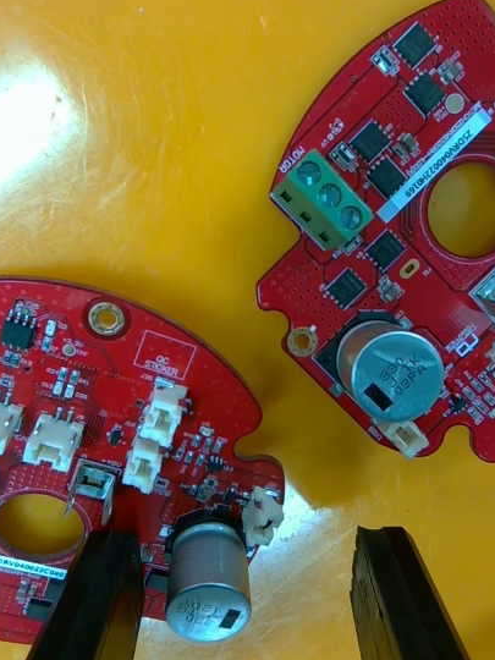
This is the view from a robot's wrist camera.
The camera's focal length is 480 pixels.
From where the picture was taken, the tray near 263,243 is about 97 mm away.
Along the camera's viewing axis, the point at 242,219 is 95 mm out.
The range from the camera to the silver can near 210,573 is 89 mm.
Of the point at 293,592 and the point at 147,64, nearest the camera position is the point at 147,64.
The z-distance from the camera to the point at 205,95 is 88 mm.
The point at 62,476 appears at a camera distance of 94 mm.
